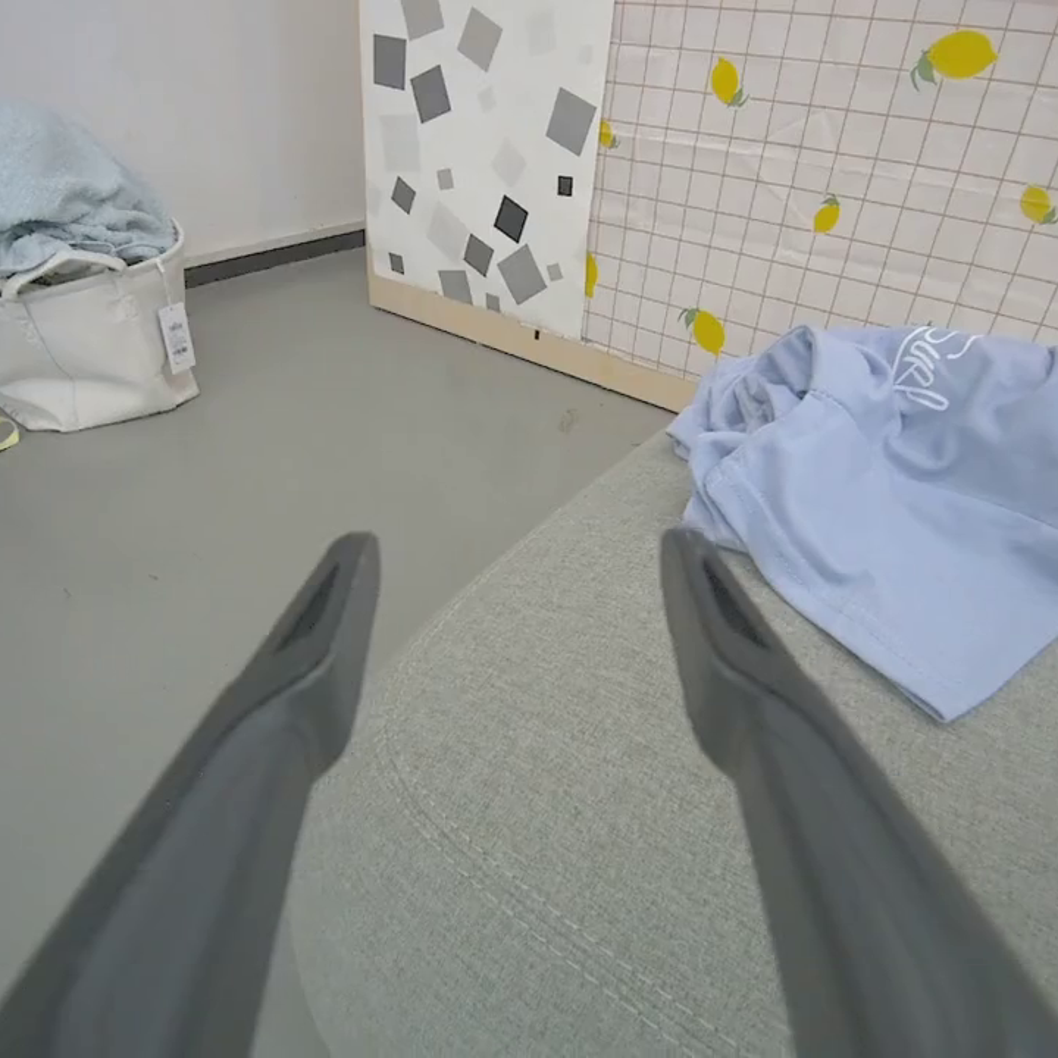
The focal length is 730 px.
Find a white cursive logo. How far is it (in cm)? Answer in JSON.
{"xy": [926, 347], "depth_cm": 33.2}
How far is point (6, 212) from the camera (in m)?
0.91
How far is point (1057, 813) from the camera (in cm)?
22.0
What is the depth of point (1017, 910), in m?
0.20
